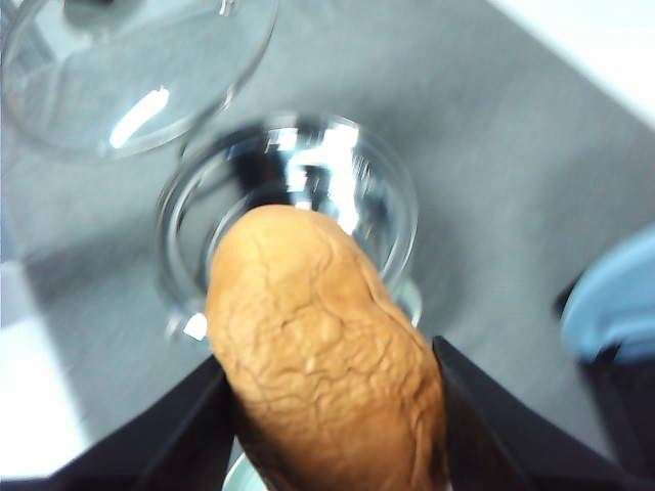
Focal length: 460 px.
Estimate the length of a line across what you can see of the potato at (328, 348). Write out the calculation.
True span ≈ 4.8 cm
Opposite edges: (212, 348), (429, 348)
Apparent span = 429 - 212 = 217 px
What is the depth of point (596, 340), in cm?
44.7
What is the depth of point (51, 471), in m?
0.457
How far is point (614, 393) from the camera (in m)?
0.439
